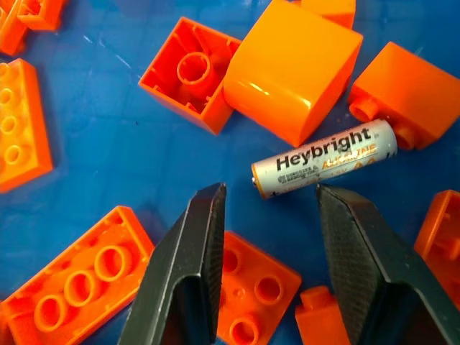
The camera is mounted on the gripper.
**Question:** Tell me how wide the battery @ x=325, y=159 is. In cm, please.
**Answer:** 1.4 centimetres.

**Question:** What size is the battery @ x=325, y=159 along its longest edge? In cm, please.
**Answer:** 5.1 centimetres.

